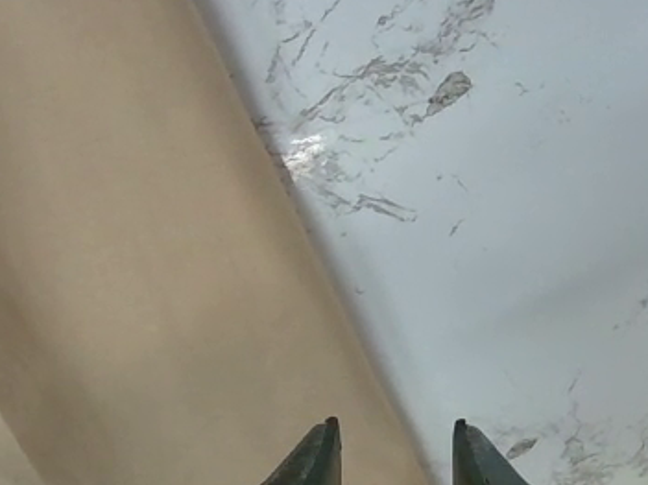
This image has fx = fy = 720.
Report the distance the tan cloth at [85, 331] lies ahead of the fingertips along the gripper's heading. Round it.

Ignoring sideways offset, the tan cloth at [85, 331] is ahead of the fingertips along the gripper's pointing direction by 8 cm.

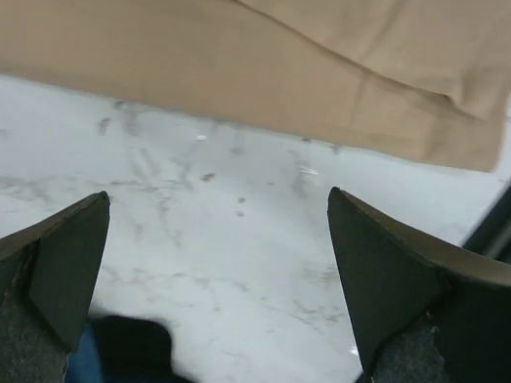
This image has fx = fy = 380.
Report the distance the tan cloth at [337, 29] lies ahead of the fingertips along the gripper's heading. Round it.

Ignoring sideways offset, the tan cloth at [337, 29] is ahead of the fingertips along the gripper's pointing direction by 17 cm.

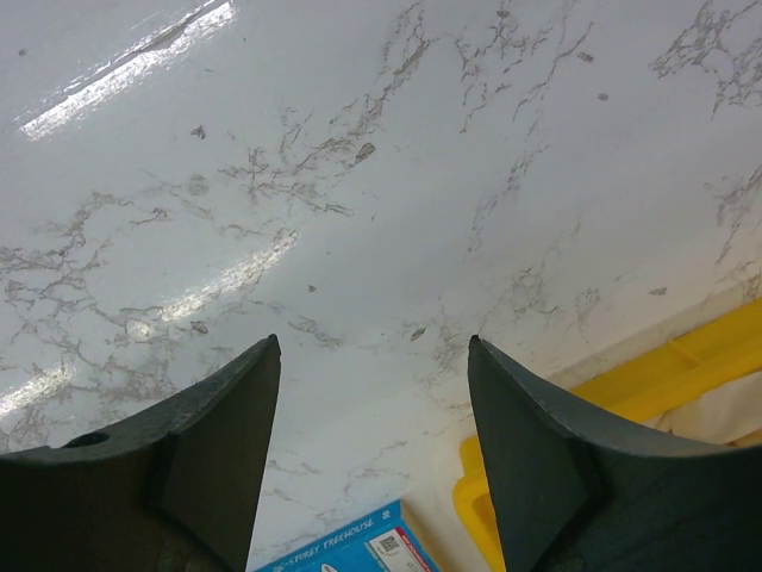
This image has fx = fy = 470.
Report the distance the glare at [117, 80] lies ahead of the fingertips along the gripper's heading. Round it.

Ignoring sideways offset, the glare at [117, 80] is ahead of the fingertips along the gripper's pointing direction by 19 cm.

